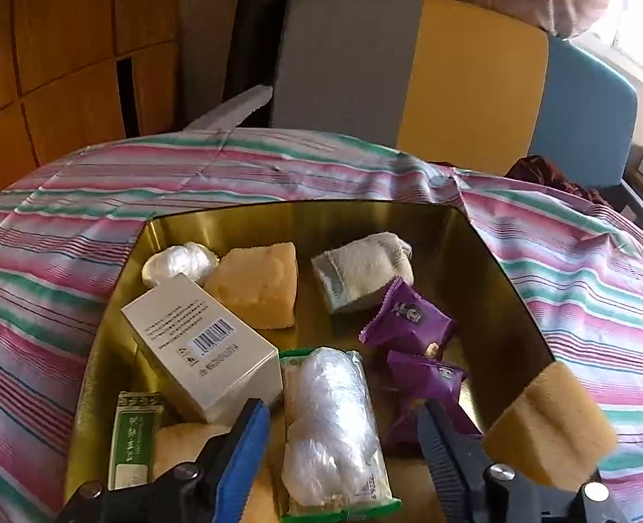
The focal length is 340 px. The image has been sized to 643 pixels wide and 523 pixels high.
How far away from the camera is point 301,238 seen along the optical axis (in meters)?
0.302

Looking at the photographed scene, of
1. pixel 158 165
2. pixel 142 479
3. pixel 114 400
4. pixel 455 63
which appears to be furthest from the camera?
pixel 455 63

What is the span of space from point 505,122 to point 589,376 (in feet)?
2.702

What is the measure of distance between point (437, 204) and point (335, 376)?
0.199 meters

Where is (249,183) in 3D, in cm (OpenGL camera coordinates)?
(-8.9, 9.9, -41.0)

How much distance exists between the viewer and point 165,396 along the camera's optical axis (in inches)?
6.50

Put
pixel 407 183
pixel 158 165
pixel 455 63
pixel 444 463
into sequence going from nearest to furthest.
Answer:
1. pixel 444 463
2. pixel 407 183
3. pixel 158 165
4. pixel 455 63

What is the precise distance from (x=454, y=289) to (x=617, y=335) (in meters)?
0.214

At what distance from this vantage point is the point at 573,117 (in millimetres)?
738

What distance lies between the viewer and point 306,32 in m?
0.822

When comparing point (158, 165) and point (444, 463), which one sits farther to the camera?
point (158, 165)

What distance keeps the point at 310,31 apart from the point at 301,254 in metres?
0.835

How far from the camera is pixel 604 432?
0.330ft

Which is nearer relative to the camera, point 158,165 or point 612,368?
point 612,368

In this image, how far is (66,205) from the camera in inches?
15.44

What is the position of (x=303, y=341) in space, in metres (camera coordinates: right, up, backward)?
(-0.013, -0.057, -0.239)

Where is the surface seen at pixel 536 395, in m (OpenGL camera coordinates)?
(0.098, -0.058, -0.123)

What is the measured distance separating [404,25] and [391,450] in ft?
3.225

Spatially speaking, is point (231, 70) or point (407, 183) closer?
point (407, 183)

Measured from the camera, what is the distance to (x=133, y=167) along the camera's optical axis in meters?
0.458

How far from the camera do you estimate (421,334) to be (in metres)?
0.208

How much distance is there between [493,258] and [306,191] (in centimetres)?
22.9

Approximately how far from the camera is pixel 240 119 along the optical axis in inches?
29.79
